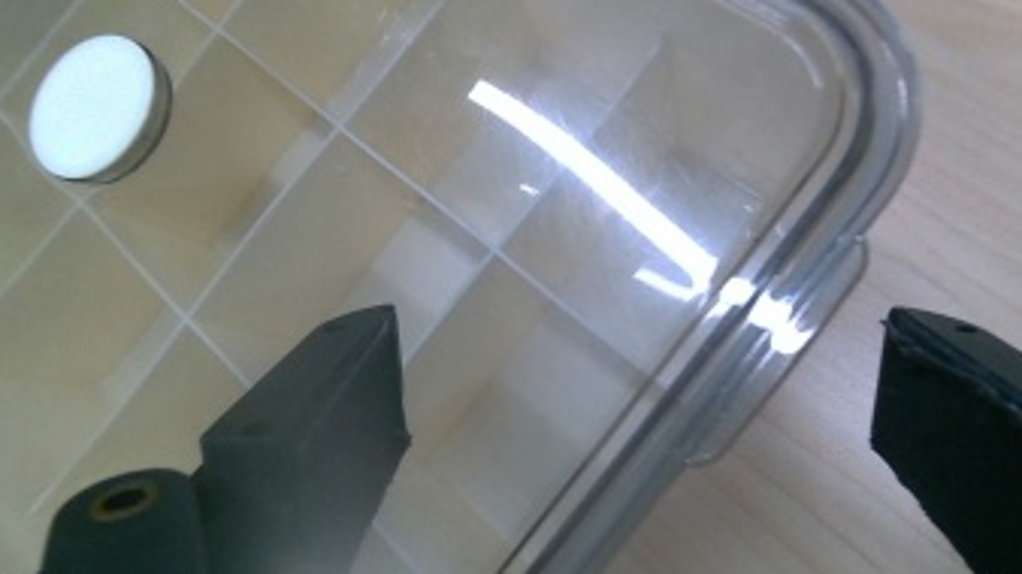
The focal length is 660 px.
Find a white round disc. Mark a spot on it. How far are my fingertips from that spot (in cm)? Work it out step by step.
Where the fingertips would meet: pixel (631, 338), depth: about 11.2 cm
White round disc: pixel (95, 107), depth: about 14.6 cm
Forward = object depth - fingertip depth = 14.6 - 11.2 = 3.4 cm
Right of the fingertips: about -11.7 cm
Down from the fingertips: about -5.0 cm
Straight-line distance = sqrt(forward^2 + right^2 + down^2) = sqrt(3.4^2 + (-11.7)^2 + (-5.0)^2) = 13.2 cm
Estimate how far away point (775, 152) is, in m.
0.158
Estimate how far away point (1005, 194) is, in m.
0.171
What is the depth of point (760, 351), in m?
0.101
